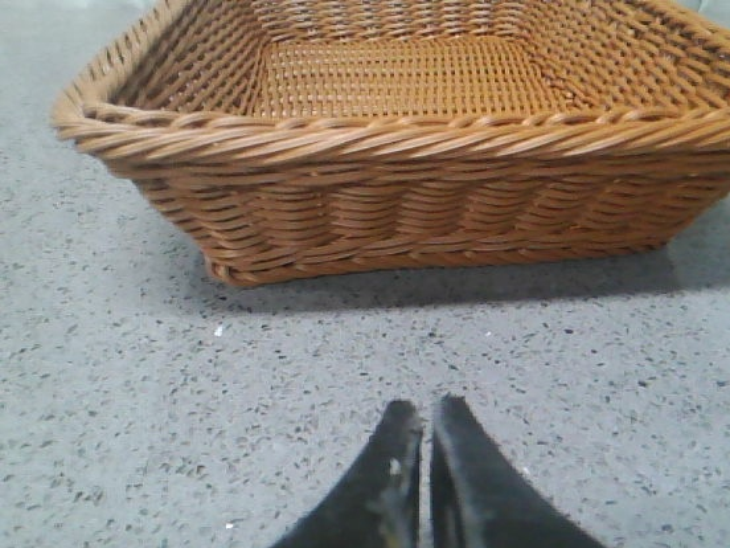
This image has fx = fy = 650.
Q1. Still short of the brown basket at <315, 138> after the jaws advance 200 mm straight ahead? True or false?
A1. False.

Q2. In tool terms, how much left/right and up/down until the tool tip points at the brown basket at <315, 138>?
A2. 28 mm to the left and 48 mm up.

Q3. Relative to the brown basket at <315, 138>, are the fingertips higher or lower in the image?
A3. Lower.

